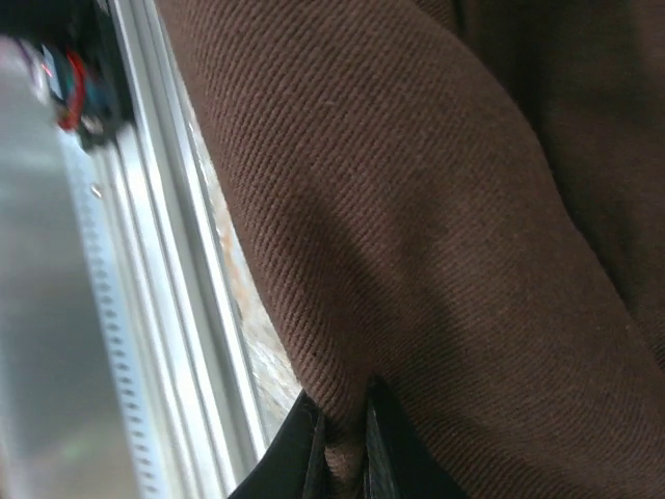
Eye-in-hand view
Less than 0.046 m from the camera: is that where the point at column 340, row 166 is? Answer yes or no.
No.
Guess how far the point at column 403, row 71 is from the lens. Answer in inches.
Around 3.1 in.
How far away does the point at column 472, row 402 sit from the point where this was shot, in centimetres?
About 9.4 cm.
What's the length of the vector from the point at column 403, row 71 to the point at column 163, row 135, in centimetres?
It's about 22.2 cm.
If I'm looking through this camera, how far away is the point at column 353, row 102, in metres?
0.077 m from the camera.
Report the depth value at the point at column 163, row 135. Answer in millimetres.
Roughly 259 mm.
